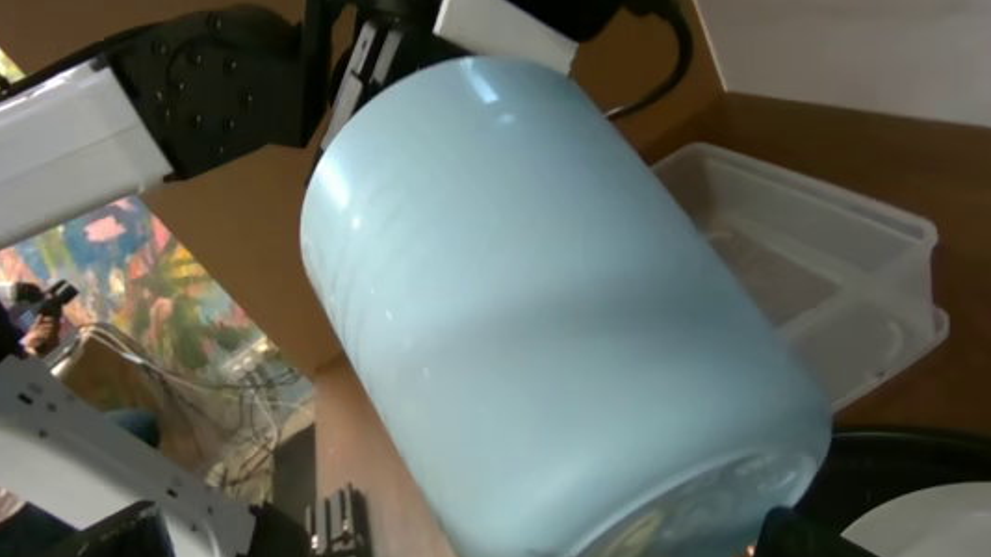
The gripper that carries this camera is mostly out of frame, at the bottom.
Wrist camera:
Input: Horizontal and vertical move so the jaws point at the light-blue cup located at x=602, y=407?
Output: Right: 0.7in, then up: 1.1in.
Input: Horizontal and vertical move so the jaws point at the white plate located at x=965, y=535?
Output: Right: 11.4in, then down: 7.3in.
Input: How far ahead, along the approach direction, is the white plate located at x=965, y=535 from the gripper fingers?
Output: 7.4in.
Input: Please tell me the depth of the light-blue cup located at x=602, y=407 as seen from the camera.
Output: 3.0in.
